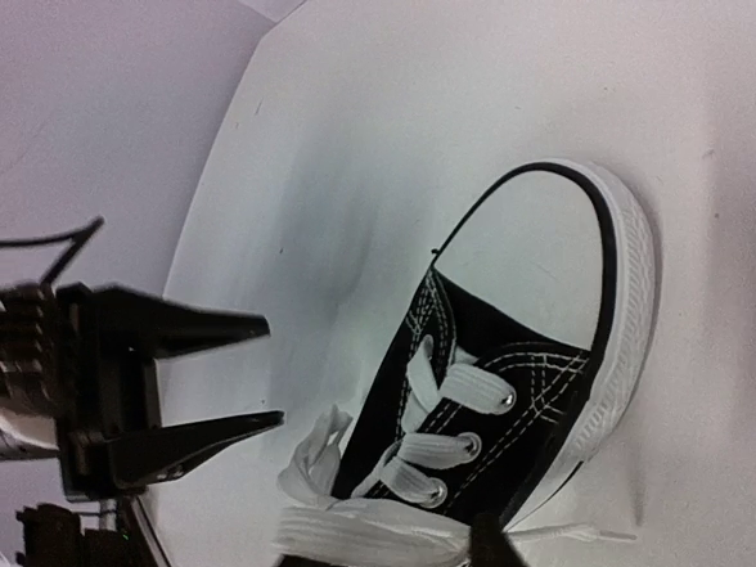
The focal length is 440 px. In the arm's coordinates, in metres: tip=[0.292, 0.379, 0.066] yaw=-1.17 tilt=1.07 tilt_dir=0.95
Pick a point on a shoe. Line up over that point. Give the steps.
Shoe: pixel (509, 372)
Going straight down, the gripper lands at: (456, 524)
Offset right in the picture ≈ 0.014 m
Offset up in the picture ≈ 0.041 m
Picture right, in the arm's axes = (cos(yaw), sin(yaw)) = (cos(-1.17), sin(-1.17)) = (0.390, -0.921)
Picture up, in the arm's axes = (-sin(yaw), cos(yaw)) = (0.921, 0.390)
Move = offset right · picture right + offset up · picture up = 0.014 · (0.390, -0.921) + 0.041 · (0.921, 0.390) = (0.043, 0.003) m
Target = tip + move = (0.292, 0.379) + (0.043, 0.003) = (0.335, 0.382) m
Distance to move = √(0.043² + 0.003²) = 0.043 m
Lined up before the move (within 0.02 m)? 0.043 ≥ 0.02, so no
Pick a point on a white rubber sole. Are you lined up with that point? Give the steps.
White rubber sole: pixel (612, 388)
Going straight down, the gripper lands at: (456, 524)
Offset right in the picture ≈ 0.036 m
Offset up in the picture ≈ 0.034 m
Picture right, in the arm's axes = (cos(yaw), sin(yaw)) = (cos(-1.17), sin(-1.17)) = (0.390, -0.921)
Picture up, in the arm's axes = (-sin(yaw), cos(yaw)) = (0.921, 0.390)
Move = offset right · picture right + offset up · picture up = 0.036 · (0.390, -0.921) + 0.034 · (0.921, 0.390) = (0.045, -0.020) m
Target = tip + move = (0.292, 0.379) + (0.045, -0.020) = (0.337, 0.359) m
Distance to move = √(0.045² + (-0.020)²) = 0.049 m
Lined up (within 0.02 m)? 0.049 ≥ 0.02, so no
